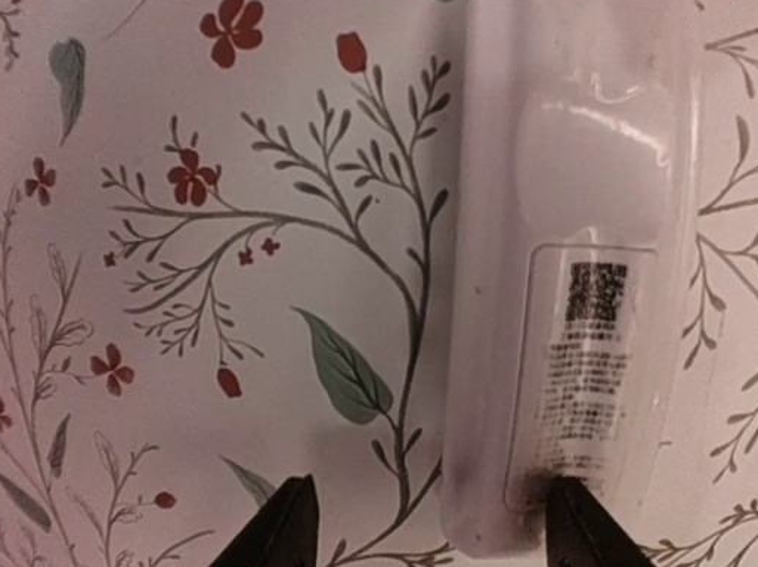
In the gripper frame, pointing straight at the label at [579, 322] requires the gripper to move up.
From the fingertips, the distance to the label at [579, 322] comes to 4.7 cm.
